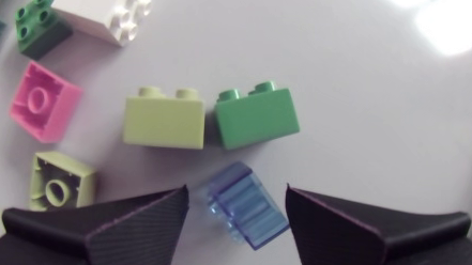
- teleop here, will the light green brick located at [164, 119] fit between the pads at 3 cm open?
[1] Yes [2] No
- [1] Yes
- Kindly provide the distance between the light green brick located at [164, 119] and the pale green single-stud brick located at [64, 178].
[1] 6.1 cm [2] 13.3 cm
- [1] 6.1 cm
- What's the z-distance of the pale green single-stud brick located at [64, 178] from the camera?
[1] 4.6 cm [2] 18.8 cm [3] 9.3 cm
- [3] 9.3 cm
